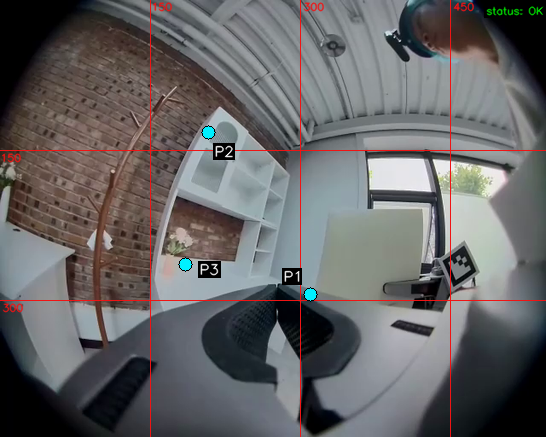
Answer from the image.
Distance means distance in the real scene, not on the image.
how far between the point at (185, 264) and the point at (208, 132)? about 92.3 centimetres
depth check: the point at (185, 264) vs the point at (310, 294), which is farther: the point at (185, 264)
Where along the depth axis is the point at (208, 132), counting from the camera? about 67.4 centimetres
